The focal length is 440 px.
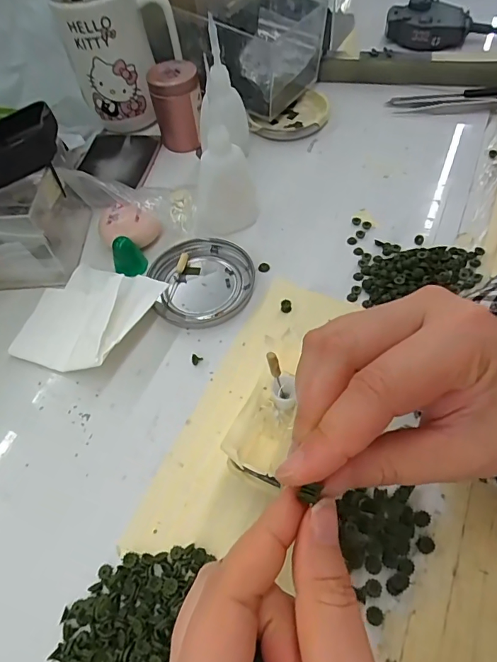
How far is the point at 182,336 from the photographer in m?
0.307

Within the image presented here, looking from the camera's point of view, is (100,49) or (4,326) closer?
(4,326)

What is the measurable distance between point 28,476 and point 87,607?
84 mm

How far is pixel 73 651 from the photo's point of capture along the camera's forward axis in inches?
8.18

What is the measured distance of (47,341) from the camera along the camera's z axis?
0.308 meters

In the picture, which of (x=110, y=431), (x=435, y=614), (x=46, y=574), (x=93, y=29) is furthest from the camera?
(x=93, y=29)

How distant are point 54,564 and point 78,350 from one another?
0.404 feet

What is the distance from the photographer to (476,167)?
383 mm

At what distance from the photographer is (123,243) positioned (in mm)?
328

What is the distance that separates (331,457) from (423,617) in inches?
4.96

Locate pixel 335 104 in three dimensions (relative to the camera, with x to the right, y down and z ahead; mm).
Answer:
(87, -227, 443)

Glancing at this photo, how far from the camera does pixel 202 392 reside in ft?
0.929

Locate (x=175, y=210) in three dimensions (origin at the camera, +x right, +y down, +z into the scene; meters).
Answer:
(-0.058, -0.095, 0.348)

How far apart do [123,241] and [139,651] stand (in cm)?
25.0

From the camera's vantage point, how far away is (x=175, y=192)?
1.183ft

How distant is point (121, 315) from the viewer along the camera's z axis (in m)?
0.297

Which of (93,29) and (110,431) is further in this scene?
(93,29)

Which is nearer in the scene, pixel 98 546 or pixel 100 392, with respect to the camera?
pixel 98 546

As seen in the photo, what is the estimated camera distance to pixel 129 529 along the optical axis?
0.790ft

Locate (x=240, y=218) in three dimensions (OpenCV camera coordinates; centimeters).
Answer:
(-0.6, -8.8, 34.8)

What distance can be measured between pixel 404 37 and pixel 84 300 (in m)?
0.456

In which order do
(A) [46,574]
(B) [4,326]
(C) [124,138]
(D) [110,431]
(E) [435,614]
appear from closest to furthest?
1. (E) [435,614]
2. (A) [46,574]
3. (D) [110,431]
4. (B) [4,326]
5. (C) [124,138]

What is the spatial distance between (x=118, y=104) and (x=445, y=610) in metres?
0.461
